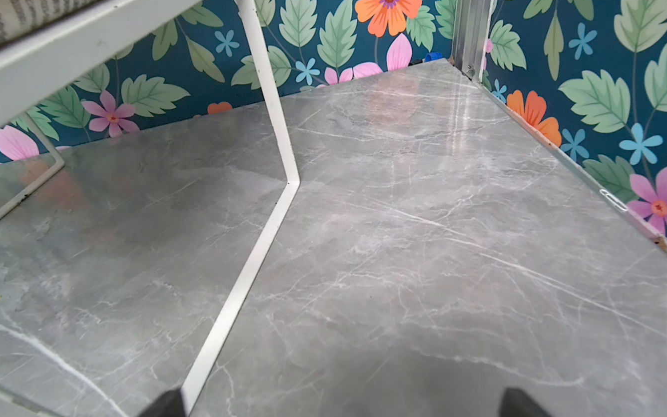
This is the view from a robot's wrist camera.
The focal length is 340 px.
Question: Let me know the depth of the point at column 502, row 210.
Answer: ~0.247m

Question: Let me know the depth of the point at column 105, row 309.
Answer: ~0.237m

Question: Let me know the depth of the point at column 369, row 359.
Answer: ~0.187m

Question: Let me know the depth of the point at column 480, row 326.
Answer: ~0.191m

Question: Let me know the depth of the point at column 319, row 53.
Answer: ~0.438m

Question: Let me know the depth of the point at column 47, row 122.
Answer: ~0.426m

